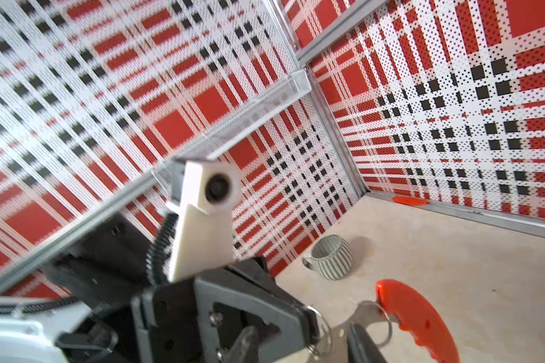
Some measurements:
- Before I do anything, I need to know how wide the grey ribbed mug near (329, 262) is. In centimeters, please. A rough figure will do.
- Approx. 11 centimetres.
- Can you tell how far the red segment near (32, 221) is from the camera? In centimeters, please. A rough figure will do.
- Approx. 54 centimetres.
- Measure the red segment near (32, 221) to the grey ribbed mug near (329, 262), straight line. In centimeters, please. A rough figure will do.
- Approx. 68 centimetres.
